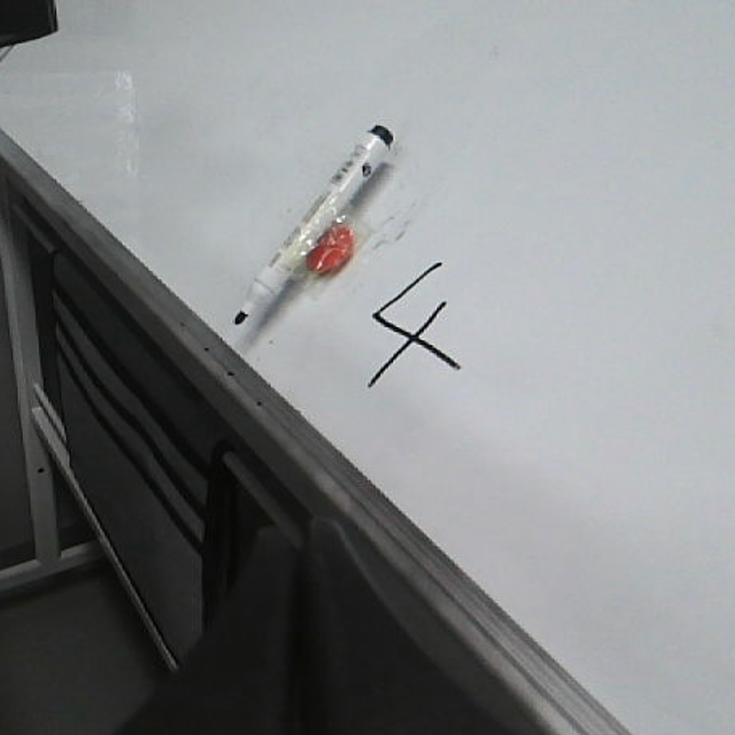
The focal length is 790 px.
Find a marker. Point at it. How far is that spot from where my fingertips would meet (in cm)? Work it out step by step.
Where the fingertips would meet: pixel (304, 584), depth ≈ 11.7 cm
Marker: pixel (374, 145), depth ≈ 43.5 cm
Ahead = object depth - fingertip depth = 43.5 - 11.7 = 31.8 cm
Right of the fingertips ≈ 4.1 cm
Down from the fingertips ≈ -15.5 cm
Straight-line distance = √(ahead² + right² + down²) = √(31.8² + 4.1² + (-15.5)²) = 35.6 cm
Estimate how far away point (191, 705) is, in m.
0.070
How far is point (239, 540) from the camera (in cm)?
52.4
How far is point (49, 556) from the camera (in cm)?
136.5
